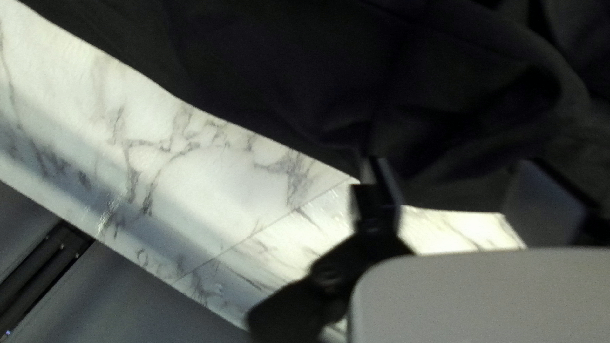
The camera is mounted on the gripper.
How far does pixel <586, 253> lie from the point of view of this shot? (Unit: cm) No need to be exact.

Somewhere near 8 cm.

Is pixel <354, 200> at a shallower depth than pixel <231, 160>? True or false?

true

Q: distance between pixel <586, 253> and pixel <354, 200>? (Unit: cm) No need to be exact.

About 7 cm, straight-line.

